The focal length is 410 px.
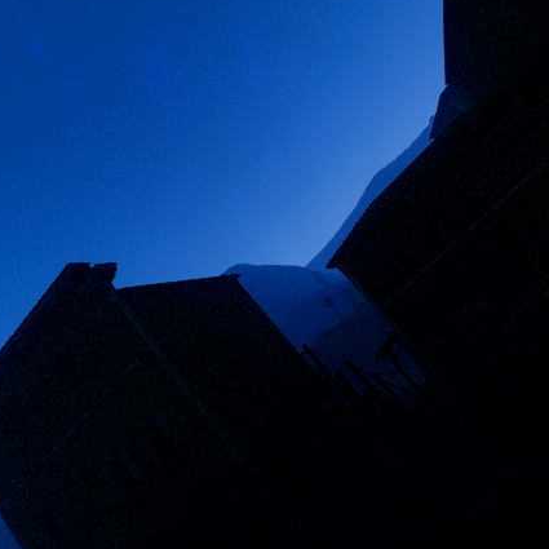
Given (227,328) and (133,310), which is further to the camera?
(227,328)

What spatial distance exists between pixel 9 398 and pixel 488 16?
21.0 meters

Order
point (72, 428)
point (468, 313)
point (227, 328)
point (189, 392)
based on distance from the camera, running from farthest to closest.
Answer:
point (227, 328)
point (72, 428)
point (189, 392)
point (468, 313)

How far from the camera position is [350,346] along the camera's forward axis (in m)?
38.6

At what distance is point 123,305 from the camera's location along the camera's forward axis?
549 inches

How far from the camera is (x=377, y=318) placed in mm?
41811

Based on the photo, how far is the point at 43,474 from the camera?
15.8 m

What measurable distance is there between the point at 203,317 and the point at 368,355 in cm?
2401

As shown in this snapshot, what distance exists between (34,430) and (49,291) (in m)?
5.34

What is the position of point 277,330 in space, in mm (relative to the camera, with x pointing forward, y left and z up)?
(20461, -197, -2770)

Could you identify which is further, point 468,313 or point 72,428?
point 72,428

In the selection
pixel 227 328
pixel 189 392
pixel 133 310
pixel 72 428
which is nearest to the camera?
pixel 189 392

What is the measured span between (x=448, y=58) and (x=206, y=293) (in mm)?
14787

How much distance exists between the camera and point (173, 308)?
1576cm

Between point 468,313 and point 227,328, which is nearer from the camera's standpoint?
point 468,313

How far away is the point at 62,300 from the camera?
48.8 feet

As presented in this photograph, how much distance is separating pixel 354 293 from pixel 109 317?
2098 inches

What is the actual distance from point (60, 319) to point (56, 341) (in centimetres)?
81

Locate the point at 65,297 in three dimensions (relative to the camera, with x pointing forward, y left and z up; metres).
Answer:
(14.87, 7.08, -0.82)

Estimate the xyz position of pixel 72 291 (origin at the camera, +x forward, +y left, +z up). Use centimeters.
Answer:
(1429, 656, -57)

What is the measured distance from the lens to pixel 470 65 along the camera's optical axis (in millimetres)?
16121

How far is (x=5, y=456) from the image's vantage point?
16.6 metres

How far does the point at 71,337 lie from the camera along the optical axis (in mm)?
14948
